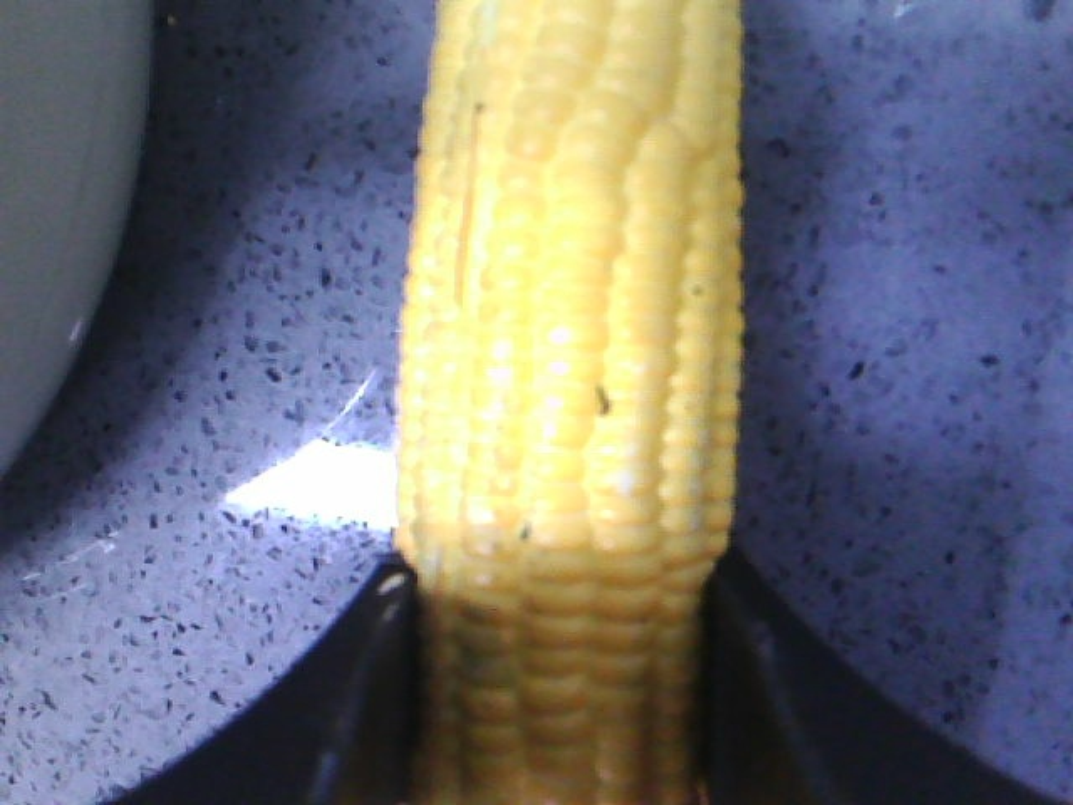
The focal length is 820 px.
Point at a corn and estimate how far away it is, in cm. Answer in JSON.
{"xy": [572, 314], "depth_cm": 8.8}
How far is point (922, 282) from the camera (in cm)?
13.1
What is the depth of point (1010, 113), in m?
0.128
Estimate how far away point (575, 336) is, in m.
0.088
